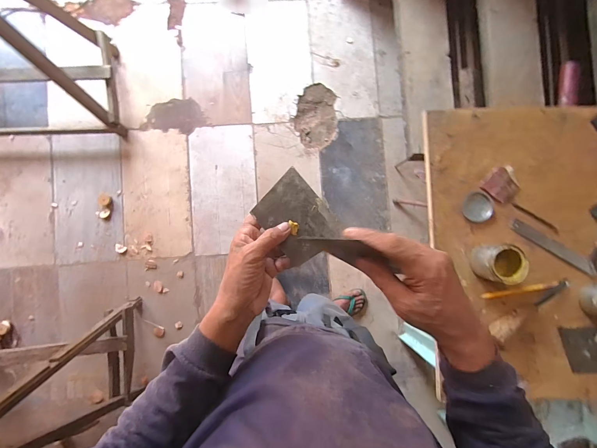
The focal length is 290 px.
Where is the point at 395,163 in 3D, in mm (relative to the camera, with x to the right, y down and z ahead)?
(454, -283, 1377)

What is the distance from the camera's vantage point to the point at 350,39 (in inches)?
54.52

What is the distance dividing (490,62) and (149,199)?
4.810 ft

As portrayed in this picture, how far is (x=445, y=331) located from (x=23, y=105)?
6.079 feet

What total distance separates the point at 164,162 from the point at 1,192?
2.287 ft

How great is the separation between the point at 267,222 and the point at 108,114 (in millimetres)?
1166

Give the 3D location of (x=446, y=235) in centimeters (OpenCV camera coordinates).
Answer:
(30.6, 2.5, 60.4)

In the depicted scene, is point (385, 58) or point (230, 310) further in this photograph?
point (385, 58)

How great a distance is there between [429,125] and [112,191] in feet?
4.374

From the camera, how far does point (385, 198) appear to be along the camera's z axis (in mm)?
1384

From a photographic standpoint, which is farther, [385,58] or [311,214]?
[385,58]

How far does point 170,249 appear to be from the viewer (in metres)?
1.329

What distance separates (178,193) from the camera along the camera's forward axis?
4.437 ft

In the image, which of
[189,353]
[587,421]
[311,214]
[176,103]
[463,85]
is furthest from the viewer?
[176,103]

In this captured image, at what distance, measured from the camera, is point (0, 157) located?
1287mm

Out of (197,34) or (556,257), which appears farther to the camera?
(197,34)

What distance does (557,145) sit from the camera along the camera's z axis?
2.063 feet

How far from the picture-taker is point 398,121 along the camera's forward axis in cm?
131.8

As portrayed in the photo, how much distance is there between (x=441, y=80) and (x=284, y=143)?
697 millimetres

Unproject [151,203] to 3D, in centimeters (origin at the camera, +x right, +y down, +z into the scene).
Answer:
(-67.4, -9.6, 134.3)

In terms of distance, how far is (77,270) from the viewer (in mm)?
1297

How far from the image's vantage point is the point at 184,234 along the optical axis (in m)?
1.341

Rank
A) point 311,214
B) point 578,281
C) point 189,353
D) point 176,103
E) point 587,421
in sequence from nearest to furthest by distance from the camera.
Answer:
point 189,353 → point 311,214 → point 578,281 → point 587,421 → point 176,103
